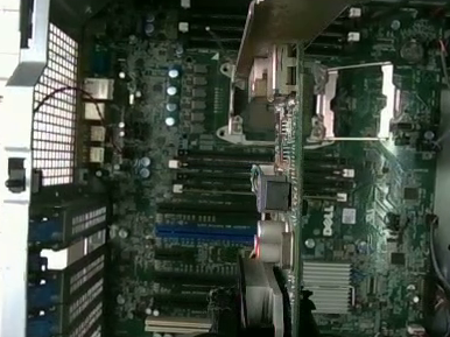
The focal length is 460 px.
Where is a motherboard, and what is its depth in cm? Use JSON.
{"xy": [351, 140], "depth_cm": 40.2}
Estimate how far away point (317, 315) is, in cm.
40.4
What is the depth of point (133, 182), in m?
0.404
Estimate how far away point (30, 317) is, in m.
0.286
